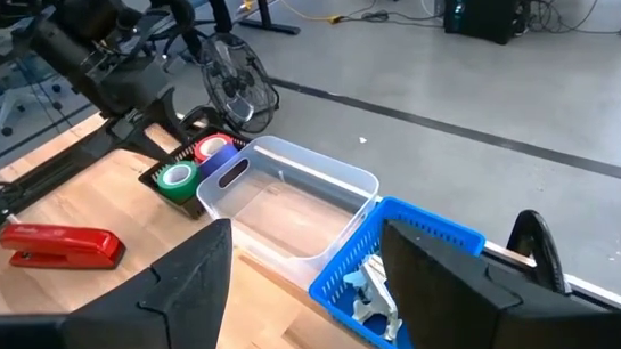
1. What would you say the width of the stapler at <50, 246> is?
0.059m
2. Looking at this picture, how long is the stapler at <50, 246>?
0.174m
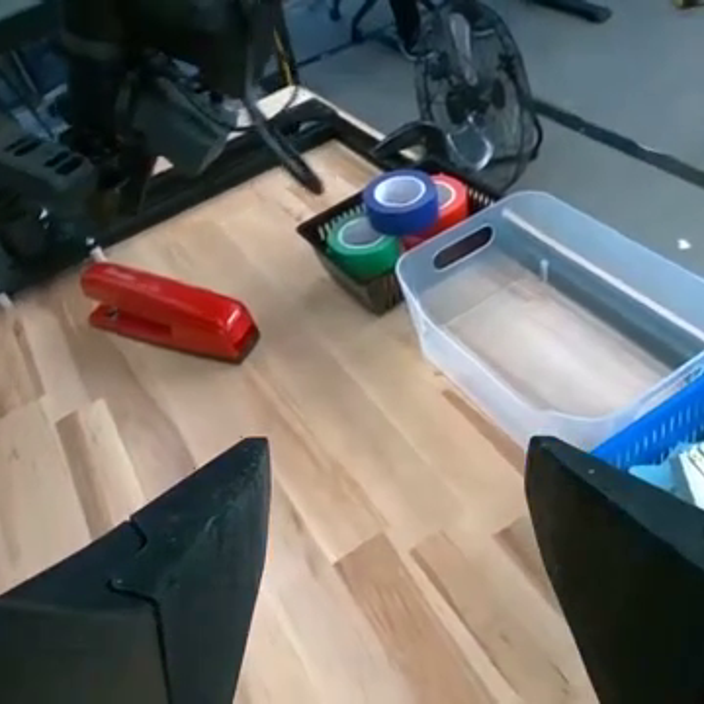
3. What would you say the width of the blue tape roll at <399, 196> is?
0.062m
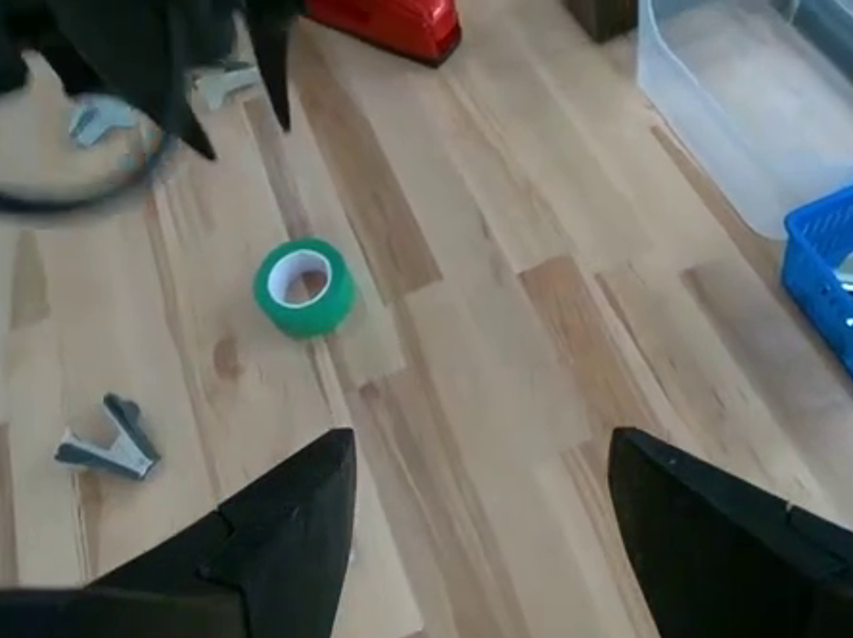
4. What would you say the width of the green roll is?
0.067m
